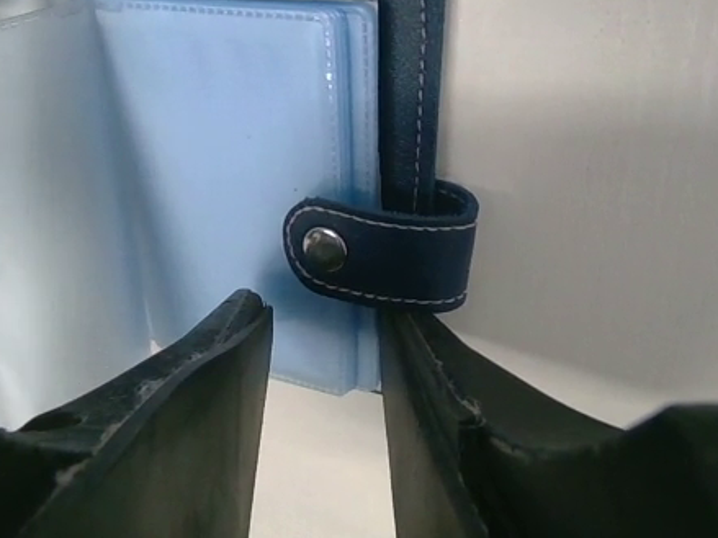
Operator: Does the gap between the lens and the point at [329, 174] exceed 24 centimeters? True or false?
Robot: False.
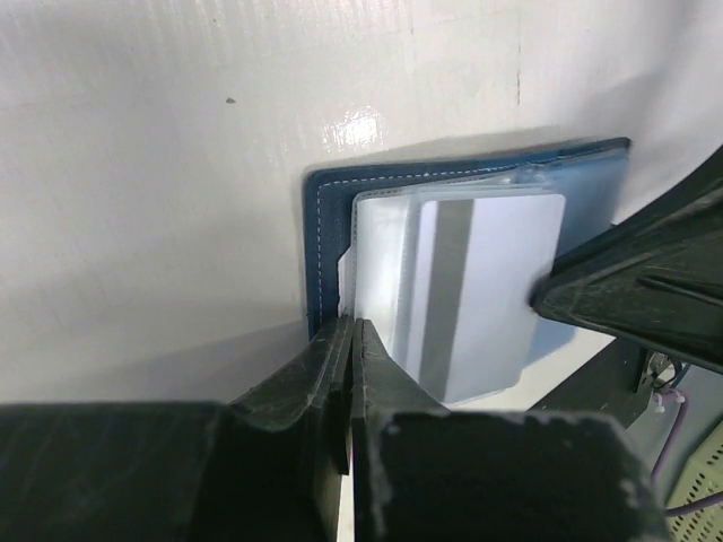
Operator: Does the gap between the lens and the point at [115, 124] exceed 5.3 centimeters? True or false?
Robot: True.
